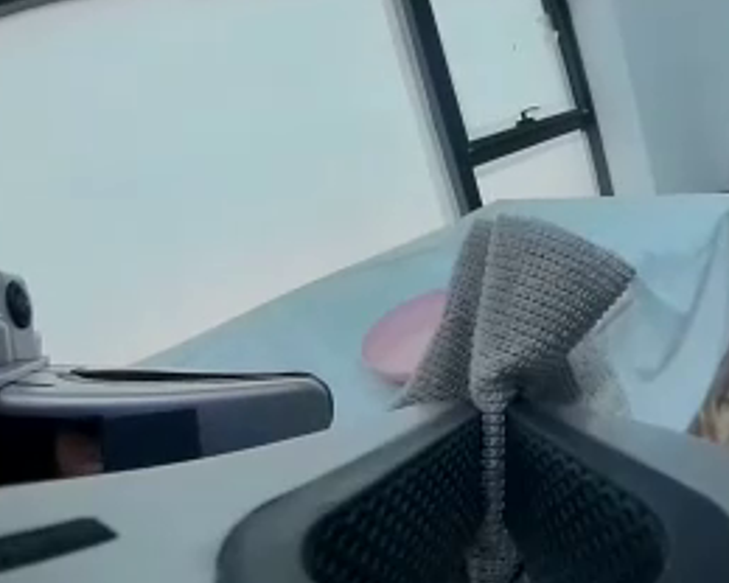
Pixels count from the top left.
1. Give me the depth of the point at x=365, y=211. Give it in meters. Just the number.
1.58
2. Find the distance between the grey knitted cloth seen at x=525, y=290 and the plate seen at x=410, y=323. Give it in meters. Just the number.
0.57
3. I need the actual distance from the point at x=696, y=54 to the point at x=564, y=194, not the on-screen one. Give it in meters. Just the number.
1.41
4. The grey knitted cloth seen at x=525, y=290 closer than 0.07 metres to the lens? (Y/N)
N
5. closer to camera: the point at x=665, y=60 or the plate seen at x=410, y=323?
plate seen at x=410, y=323
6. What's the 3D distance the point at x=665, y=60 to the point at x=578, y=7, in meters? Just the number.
0.62
